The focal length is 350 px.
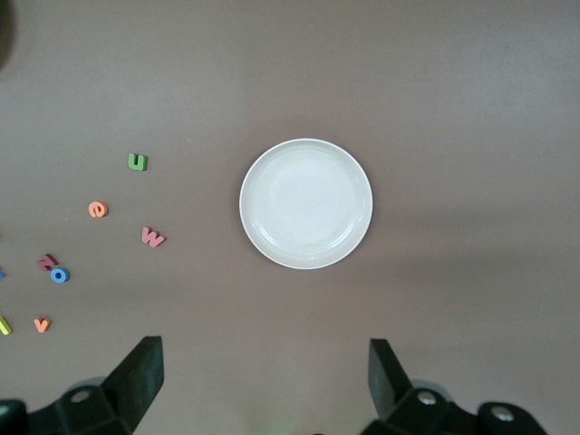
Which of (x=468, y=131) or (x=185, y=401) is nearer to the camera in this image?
(x=468, y=131)

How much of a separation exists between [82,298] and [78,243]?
0.098 meters

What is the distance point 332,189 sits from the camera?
0.538 meters

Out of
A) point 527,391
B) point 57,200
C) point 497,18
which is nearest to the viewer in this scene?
point 497,18

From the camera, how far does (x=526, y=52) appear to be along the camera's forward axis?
494mm

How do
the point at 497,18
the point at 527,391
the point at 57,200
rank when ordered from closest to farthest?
the point at 497,18 < the point at 57,200 < the point at 527,391

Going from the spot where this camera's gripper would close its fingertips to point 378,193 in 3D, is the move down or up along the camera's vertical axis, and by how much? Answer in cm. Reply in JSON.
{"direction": "up", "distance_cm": 9.9}

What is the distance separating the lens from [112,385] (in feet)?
0.372

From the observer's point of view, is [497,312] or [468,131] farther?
[497,312]

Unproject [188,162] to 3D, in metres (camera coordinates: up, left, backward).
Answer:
(0.086, 0.159, -0.539)

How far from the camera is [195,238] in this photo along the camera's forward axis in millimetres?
565

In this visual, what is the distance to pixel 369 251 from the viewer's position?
1.842 ft

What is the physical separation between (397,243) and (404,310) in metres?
0.117

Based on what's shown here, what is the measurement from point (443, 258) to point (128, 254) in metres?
0.512

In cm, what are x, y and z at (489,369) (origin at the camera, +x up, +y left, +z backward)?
(-26.0, -34.1, -59.9)

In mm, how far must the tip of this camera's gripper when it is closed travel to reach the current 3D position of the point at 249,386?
520

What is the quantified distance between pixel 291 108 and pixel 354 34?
135 millimetres

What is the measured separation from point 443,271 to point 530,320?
6.86 inches

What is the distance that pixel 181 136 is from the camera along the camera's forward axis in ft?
1.741

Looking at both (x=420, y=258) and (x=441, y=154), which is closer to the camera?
(x=441, y=154)

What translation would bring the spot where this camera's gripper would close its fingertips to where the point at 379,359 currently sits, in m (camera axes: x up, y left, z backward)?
(0.007, -0.043, 0.033)

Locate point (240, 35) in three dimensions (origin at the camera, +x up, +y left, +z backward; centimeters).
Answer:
(26.2, 7.4, -49.9)

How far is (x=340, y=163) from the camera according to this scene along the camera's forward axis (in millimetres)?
521

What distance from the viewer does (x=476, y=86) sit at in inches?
19.90

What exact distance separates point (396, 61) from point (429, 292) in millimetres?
362

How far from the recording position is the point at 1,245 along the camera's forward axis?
576mm

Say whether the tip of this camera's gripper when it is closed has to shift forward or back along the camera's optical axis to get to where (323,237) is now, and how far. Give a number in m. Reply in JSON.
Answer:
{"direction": "forward", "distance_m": 0.391}
